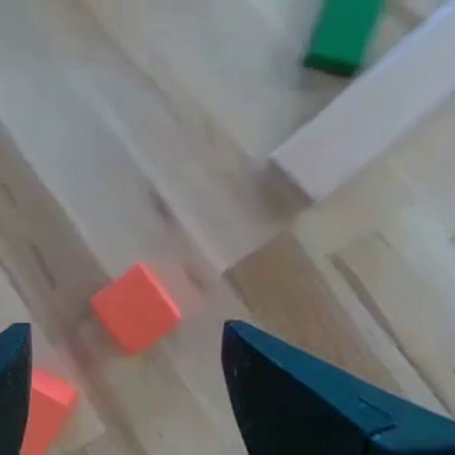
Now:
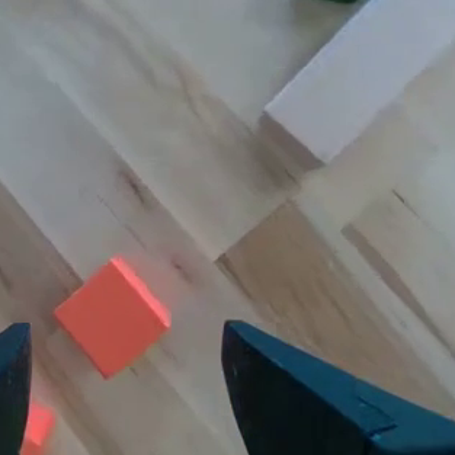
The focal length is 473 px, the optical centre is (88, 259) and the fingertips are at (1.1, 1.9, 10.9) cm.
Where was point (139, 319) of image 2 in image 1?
[157, 312]
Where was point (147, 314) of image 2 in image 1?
[164, 309]
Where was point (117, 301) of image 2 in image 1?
[140, 294]
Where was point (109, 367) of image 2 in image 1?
[130, 347]
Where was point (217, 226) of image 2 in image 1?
[225, 246]
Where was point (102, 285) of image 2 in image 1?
[128, 283]
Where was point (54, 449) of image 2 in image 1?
[75, 420]
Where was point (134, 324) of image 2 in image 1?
[152, 316]
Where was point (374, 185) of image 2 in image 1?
[358, 225]
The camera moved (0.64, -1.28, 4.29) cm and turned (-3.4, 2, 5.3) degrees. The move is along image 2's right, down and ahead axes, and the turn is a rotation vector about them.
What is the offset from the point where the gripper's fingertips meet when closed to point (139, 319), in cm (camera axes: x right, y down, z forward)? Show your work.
Same point in image 1: (157, 312)
Lens distortion: small
Without the rotation = (157, 312) rotated by (3.4, -2, -5.3) degrees = (143, 278)
Shift in y = 278 - 319 = -41 px
Pixels from centre = 278 - 259 = 19 px
Depth = (focal length × move down - pixels from centre × move ahead) / shift = (473 × (-1.28) - 19 × 4.29) / (-41) = (-605.44 - 81.51) / (-41) = -686.95 / (-41) = 16.8 cm
Right of the camera = (x - centre x) × depth / focal length = (139 - 88) × 16.8 / 473 = 1.8 cm
Down from the camera = (y - centre y) × depth / focal length = (319 - 259) × 16.8 / 473 = 2.1 cm
Offset = (right, down, depth) - fingertips = (1.8, 2.1, 16.8) - (1.1, 1.9, 10.9) = (0.7, 0.2, 5.9) cm
Is that point where the fingertips would close? no
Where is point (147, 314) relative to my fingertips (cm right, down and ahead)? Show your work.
Same point in image 1: (164, 309)
Lens distortion: small
Without the rotation = (164, 309) rotated by (3.4, -2, -5.3) degrees = (150, 274)
Shift in y = 274 - 314 = -40 px
Pixels from centre = 274 - 259 = 15 px
Depth = (focal length × move down - pixels from centre × move ahead) / shift = (473 × (-1.28) - 15 × 4.29) / (-40) = (-605.44 - 64.35) / (-40) = -669.79 / (-40) = 16.7 cm
Right of the camera = (x - centre x) × depth / focal length = (147 - 88) × 16.7 / 473 = 2.1 cm
Down from the camera = (y - centre y) × depth / focal length = (314 - 259) × 16.7 / 473 = 1.9 cm
Offset = (right, down, depth) - fingertips = (2.1, 1.9, 16.7) - (1.1, 1.9, 10.9) = (1.0, 0.0, 5.8) cm
Is that point where the fingertips would close? no
